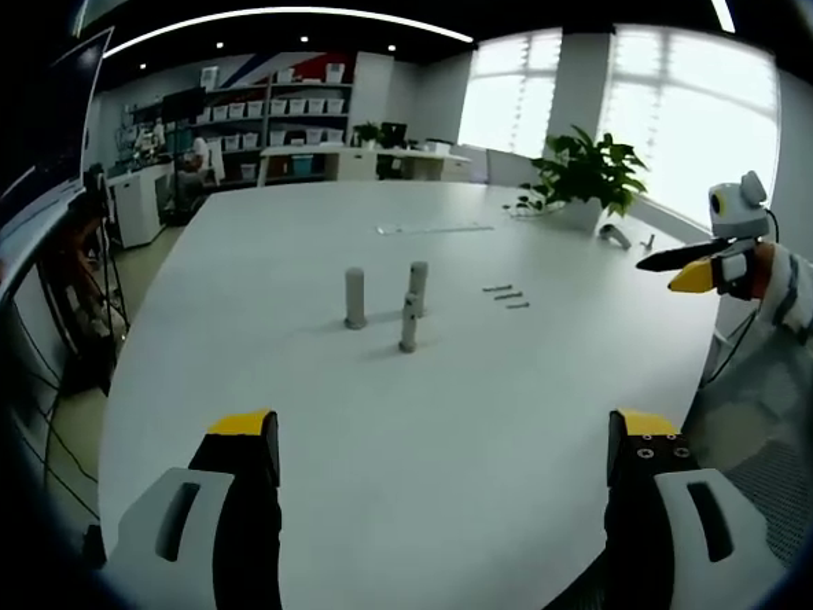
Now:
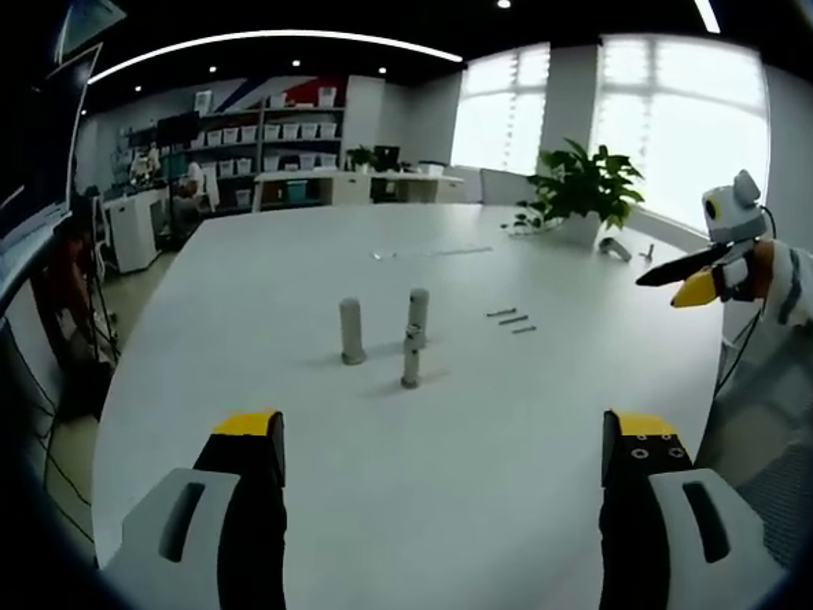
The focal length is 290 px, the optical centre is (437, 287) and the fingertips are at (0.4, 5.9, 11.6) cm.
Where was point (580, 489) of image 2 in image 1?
[572, 472]
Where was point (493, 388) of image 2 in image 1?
[486, 357]
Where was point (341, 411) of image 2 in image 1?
[341, 372]
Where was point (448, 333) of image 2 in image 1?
[446, 304]
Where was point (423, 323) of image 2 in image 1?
[422, 293]
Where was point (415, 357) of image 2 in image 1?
[413, 324]
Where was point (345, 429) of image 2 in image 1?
[344, 389]
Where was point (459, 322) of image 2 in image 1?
[457, 294]
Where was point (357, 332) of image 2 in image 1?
[360, 300]
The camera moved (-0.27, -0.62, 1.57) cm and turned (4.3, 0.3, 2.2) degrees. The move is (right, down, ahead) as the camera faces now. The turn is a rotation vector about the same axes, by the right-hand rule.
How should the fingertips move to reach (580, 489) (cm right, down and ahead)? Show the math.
Match in image 1: (572, 472)
Lens distortion: too large to triangulate
Estimated depth ≈ 16.4 cm
Right of the camera ≈ 11.0 cm
Down from the camera ≈ 15.7 cm
Offset = (right, down, depth) - fingertips = (11.0, 15.7, 16.4) - (0.4, 5.9, 11.6) = (10.6, 9.8, 4.8) cm
Would closing now pinch that exact spot? no
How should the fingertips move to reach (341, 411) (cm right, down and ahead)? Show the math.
Match in image 1: (341, 372)
Lens distortion: too large to triangulate
Estimated depth ≈ 22.2 cm
Right of the camera ≈ -8.3 cm
Down from the camera ≈ 10.6 cm
Offset = (right, down, depth) - fingertips = (-8.3, 10.6, 22.2) - (0.4, 5.9, 11.6) = (-8.7, 4.7, 10.6) cm
Would closing now pinch that exact spot? no
